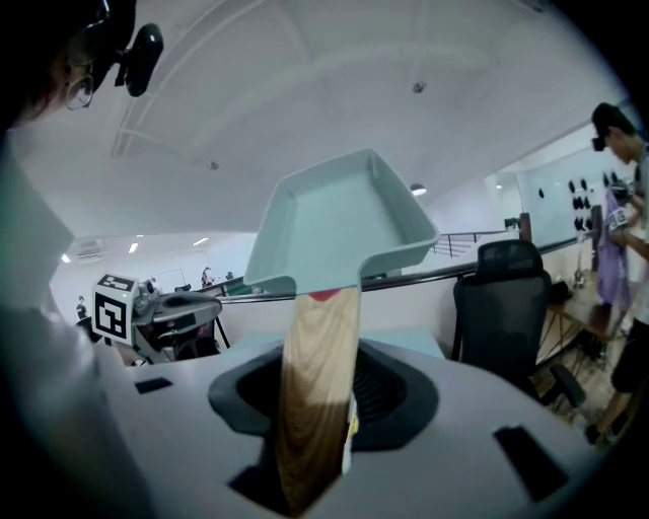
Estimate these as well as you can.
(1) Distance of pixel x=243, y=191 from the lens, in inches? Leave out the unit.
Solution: 143.5
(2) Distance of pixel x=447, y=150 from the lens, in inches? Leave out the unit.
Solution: 107.1
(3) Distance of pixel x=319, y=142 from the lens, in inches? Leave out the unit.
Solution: 106.4
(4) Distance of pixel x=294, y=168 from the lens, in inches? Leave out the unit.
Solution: 133.0
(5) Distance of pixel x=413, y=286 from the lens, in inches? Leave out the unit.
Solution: 28.8
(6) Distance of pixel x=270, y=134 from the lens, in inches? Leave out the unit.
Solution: 86.2
